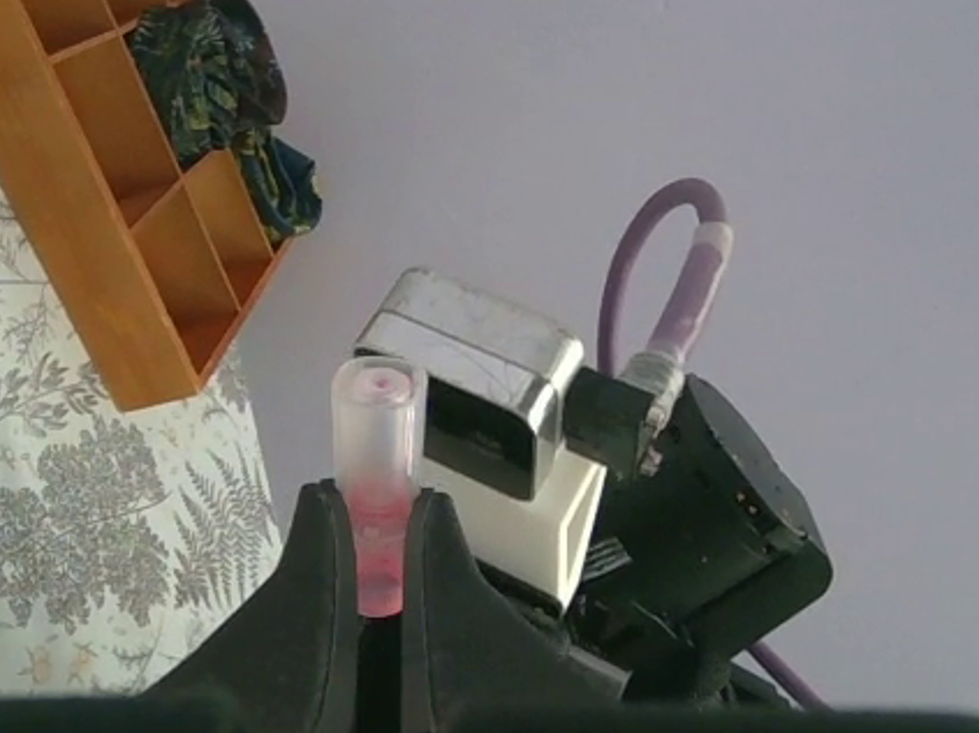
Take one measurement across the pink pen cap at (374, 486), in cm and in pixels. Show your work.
Actual size ≈ 1.1 cm
Opposite edges: (339, 486), (417, 486)
Size in the image = 417 - 339 = 78 px
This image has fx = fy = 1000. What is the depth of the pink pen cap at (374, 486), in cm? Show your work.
Depth = focal length · actual size / size in the image = 1000 · 1.1 / 78 = 14.1 cm
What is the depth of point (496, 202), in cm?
72.6
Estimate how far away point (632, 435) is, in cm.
19.8
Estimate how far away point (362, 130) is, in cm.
74.7
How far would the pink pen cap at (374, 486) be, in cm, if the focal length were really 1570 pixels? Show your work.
Depth = focal length · actual size / size in the image = 1570 · 1.1 / 78 = 22.1 cm
